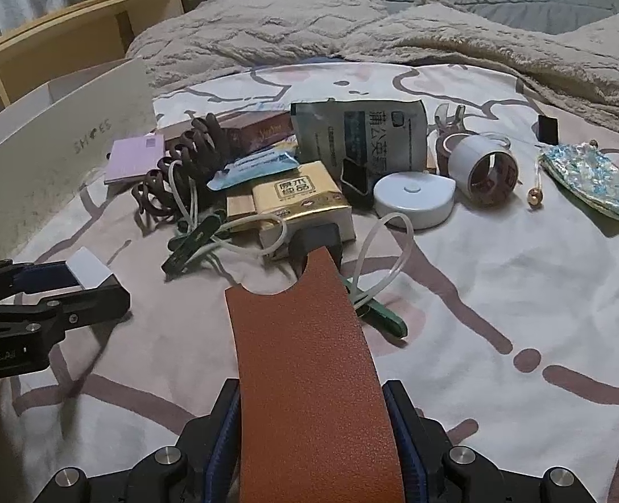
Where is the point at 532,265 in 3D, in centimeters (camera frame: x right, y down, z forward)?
(12.6, 0.4, 17.1)

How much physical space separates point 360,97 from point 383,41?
23.1 cm

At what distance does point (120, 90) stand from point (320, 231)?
0.371m

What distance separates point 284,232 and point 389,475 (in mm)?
138

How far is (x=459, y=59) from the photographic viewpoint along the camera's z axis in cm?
44.9

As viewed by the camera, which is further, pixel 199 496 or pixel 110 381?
pixel 110 381

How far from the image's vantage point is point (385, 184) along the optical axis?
0.228 meters

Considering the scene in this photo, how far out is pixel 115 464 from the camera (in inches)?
4.41

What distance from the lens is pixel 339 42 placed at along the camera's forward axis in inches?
24.41

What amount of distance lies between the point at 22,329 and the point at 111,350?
2.48 inches

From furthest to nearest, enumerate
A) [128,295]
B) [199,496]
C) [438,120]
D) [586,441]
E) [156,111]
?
[156,111] → [438,120] → [128,295] → [586,441] → [199,496]

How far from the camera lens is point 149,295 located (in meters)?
0.195

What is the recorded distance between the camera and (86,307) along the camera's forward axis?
14.9 cm

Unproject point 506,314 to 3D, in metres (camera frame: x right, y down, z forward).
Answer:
(0.096, 0.028, 0.151)

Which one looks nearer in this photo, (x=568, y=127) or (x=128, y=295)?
(x=128, y=295)

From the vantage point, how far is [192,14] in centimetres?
70.1

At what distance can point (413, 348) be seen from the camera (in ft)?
0.473

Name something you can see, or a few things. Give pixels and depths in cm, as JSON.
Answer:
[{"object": "brown leather case", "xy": [311, 397], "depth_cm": 9.5}]
